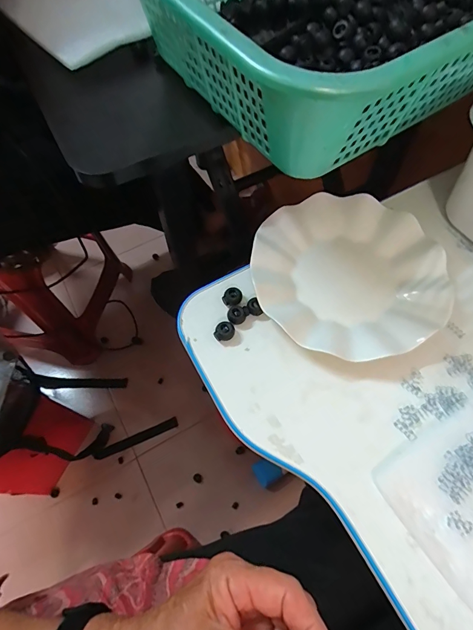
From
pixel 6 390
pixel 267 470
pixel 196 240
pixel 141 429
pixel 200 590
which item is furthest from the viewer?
pixel 141 429

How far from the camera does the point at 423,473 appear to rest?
0.938 ft

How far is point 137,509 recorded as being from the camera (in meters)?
0.857

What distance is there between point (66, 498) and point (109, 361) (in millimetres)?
349

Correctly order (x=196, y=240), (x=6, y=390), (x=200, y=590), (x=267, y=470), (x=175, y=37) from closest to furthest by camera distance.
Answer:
(x=200, y=590), (x=175, y=37), (x=196, y=240), (x=6, y=390), (x=267, y=470)

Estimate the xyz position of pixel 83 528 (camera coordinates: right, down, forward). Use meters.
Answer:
(-0.350, 0.489, 0.838)

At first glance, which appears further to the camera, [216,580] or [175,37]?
[175,37]

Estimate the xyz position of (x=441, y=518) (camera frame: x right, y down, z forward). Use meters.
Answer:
(0.152, 0.151, 0.273)

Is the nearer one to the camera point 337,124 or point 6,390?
point 337,124

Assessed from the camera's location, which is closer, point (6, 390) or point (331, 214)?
point (331, 214)

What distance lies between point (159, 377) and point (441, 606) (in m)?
0.827

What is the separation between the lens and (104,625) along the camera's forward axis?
234 mm

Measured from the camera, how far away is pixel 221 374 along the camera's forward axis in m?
0.335

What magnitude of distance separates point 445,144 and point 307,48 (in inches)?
12.06

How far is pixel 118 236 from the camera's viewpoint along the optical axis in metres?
1.147

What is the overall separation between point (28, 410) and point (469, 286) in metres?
0.704

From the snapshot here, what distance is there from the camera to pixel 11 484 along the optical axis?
0.733 meters

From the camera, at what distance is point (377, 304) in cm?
35.9

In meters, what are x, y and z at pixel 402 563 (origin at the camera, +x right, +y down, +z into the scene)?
(0.121, 0.182, 0.267)

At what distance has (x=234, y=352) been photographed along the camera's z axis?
0.341 m

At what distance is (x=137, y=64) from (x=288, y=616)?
493 mm

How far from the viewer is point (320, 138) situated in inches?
9.83

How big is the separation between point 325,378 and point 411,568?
0.150 metres
